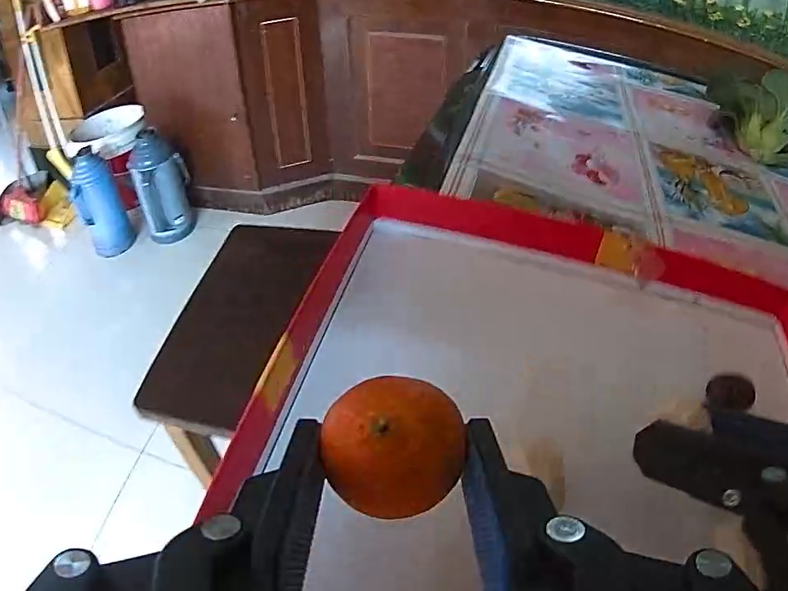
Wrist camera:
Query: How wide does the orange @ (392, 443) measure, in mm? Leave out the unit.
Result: 31
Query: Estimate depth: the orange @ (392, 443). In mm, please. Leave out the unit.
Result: 98
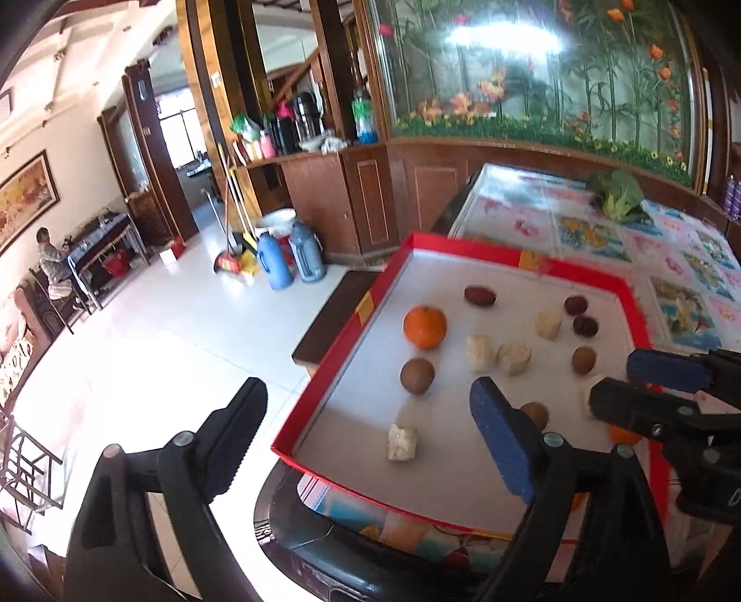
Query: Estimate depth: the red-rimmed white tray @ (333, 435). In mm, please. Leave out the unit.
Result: 175
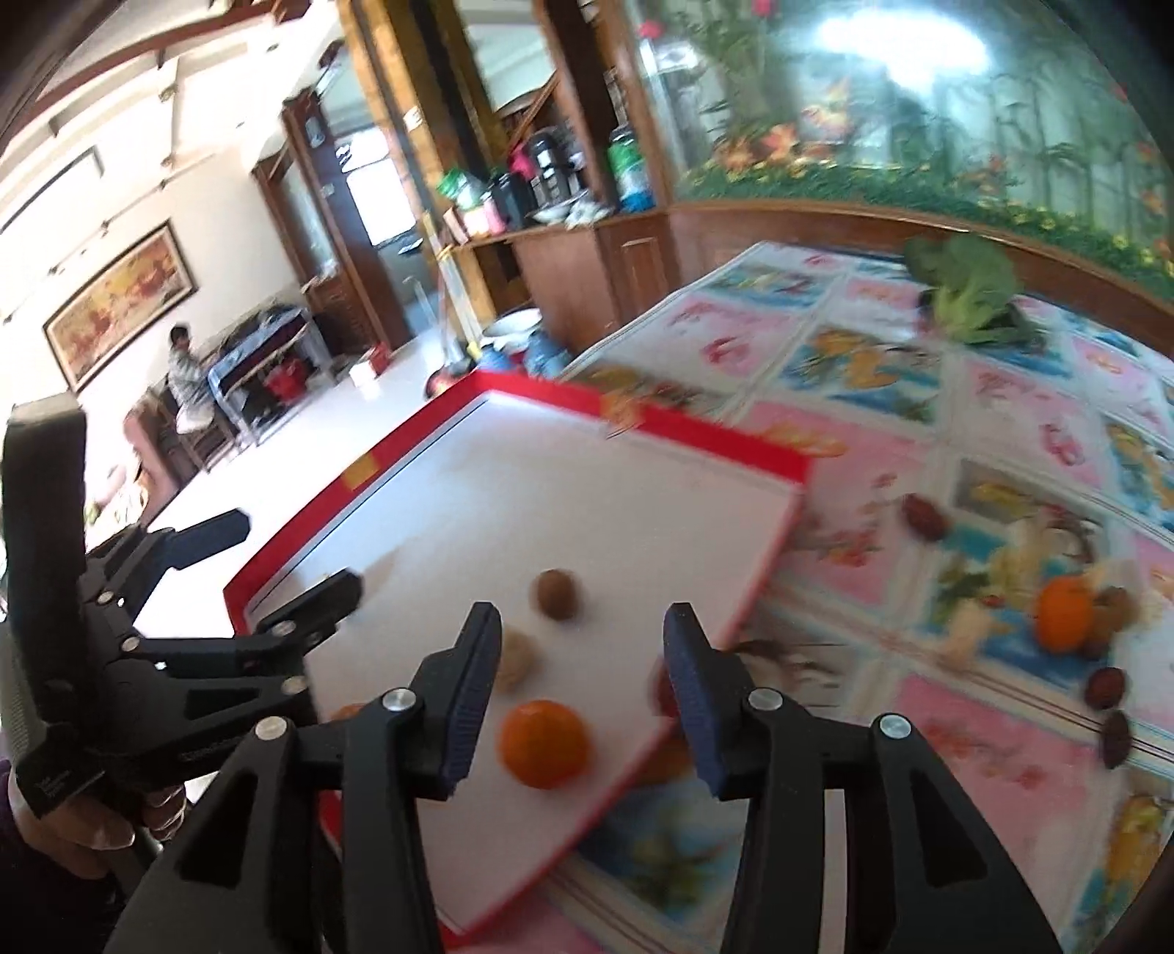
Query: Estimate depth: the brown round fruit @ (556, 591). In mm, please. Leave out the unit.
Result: 184
